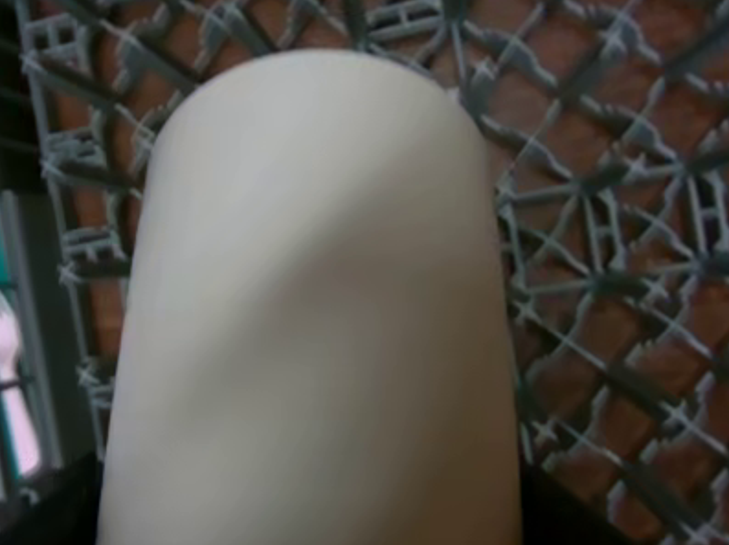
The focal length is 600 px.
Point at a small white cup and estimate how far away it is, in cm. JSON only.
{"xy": [313, 281], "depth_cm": 7.6}
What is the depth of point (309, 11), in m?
0.346
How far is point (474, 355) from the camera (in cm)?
8.1
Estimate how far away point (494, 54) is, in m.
0.329
